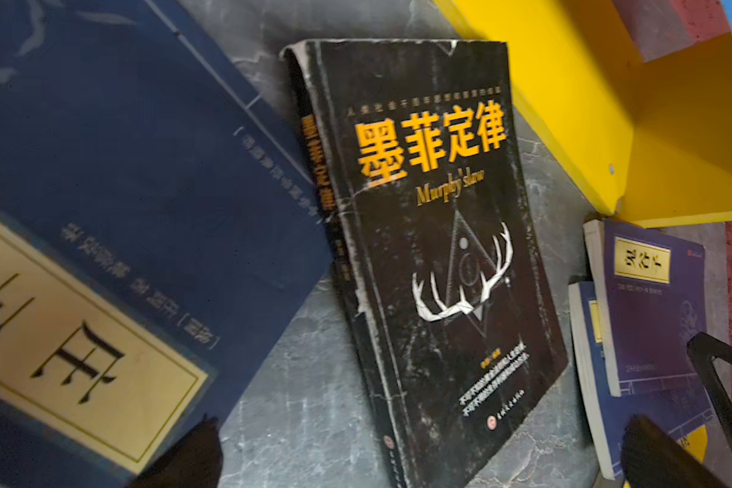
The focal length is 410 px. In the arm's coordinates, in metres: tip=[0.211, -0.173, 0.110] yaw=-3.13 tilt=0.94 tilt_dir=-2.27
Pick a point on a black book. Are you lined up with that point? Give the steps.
Black book: at (404, 108)
Going straight down, the gripper lands at: (260, 380)
Offset right in the picture: about 0.051 m
Offset up in the picture: about 0.114 m
Picture right, in the arm's axes = (cos(yaw), sin(yaw)) = (cos(-3.13), sin(-3.13)) = (-1.000, -0.012)
Picture up, in the arm's axes = (-sin(yaw), cos(yaw)) = (0.012, -1.000)
Move = offset right * picture right + offset up * picture up = 0.051 * (-1.000, -0.012) + 0.114 * (0.012, -1.000) = (-0.050, -0.115) m
Target = tip + move = (0.211, -0.173) + (-0.050, -0.115) = (0.161, -0.288) m
Length of the move = sqrt((-0.050)^2 + (-0.115)^2) = 0.125 m
Lined up (within 0.02 m)? 0.125 >= 0.02, so no
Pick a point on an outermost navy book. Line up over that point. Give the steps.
Outermost navy book: at (646, 264)
Going straight down, the gripper lands at: (260, 380)
Offset right in the picture: about 0.333 m
Offset up in the picture: about 0.054 m
Picture right, in the arm's axes = (cos(yaw), sin(yaw)) = (cos(-3.13), sin(-3.13)) = (-1.000, -0.012)
Picture up, in the arm's axes = (-sin(yaw), cos(yaw)) = (0.012, -1.000)
Move = offset right * picture right + offset up * picture up = 0.333 * (-1.000, -0.012) + 0.054 * (0.012, -1.000) = (-0.332, -0.058) m
Target = tip + move = (0.211, -0.173) + (-0.332, -0.058) = (-0.121, -0.231) m
Length of the move = sqrt((-0.332)^2 + (-0.058)^2) = 0.337 m
Lined up already (within 0.02 m)? 0.337 >= 0.02, so no
